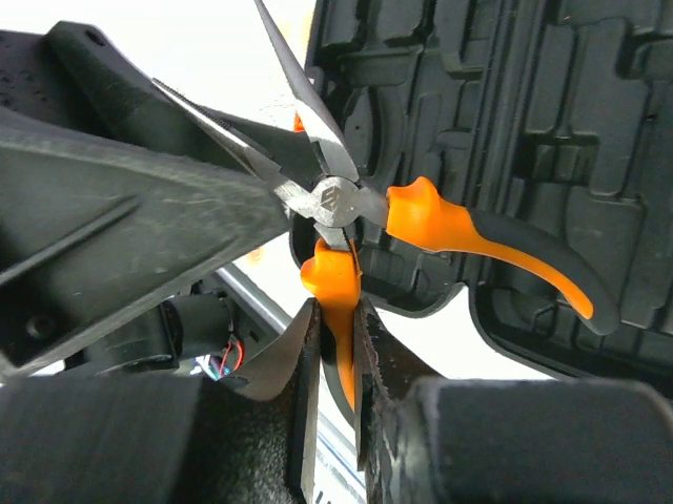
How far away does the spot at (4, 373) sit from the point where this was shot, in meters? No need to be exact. about 0.10m
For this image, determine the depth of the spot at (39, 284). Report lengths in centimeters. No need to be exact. about 11cm
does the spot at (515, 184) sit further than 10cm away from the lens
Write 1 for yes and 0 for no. 1
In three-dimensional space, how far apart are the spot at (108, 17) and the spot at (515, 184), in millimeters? about 524mm
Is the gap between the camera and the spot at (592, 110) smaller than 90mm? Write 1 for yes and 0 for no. 0
